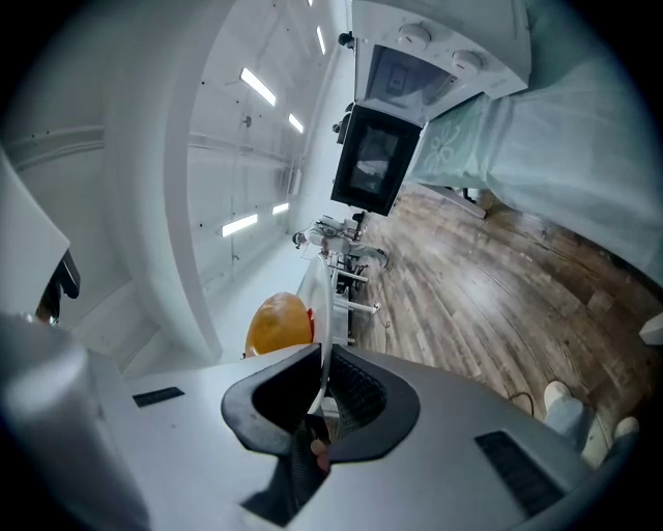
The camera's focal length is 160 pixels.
Input: In this photo, does the dark panel at (374, 158) lie less than 0.2 meters from the point the shot was taken from? Answer yes or no.
Output: no
Input: In three-dimensional space, how far apart are the dark panel at (374, 158) and the point at (200, 227)? In metres, please. Leave out the unit.
Output: 3.18
Input: How far away does the point at (242, 225) sit from the point where this was shot? In metres, please. Leave out the unit.
Output: 3.00
Input: What's the camera's distance to the point at (244, 218)? In metres, please. Leave out the unit.
Output: 3.00
Input: In this picture, how far from the camera is the point at (472, 290)? In metres, please. Leave out the unit.
Output: 0.80
Input: From this vantage point, how far off is the point at (200, 227)? In metres, please. Leave out the unit.
Output: 2.37
Input: Distance between the point at (242, 225) and the point at (472, 290) please
In metres, please. Leave out the unit.
Output: 3.66
Input: Is the point at (276, 284) nearer than 6.1 meters to the camera or not? Answer yes or no.
Output: yes
